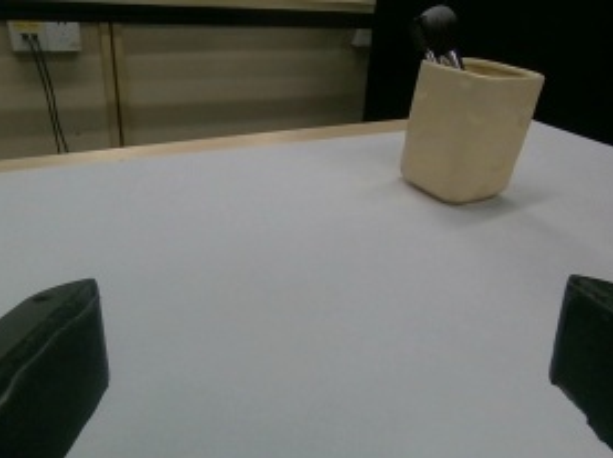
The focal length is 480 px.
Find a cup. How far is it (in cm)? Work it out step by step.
Position in the image: (470, 131)
Endpoints: (410, 117), (524, 145)
Size in pixels = sqrt((524 - 410)^2 + (145 - 117)^2) = 117 px
Real size ≈ 9.9 cm
Distance from the camera = focal length * real size / size in pixels = 480 * 9.9 / 117 = 40.6 cm
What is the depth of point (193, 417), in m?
0.21
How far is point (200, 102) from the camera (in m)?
1.60
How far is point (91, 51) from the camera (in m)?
1.35
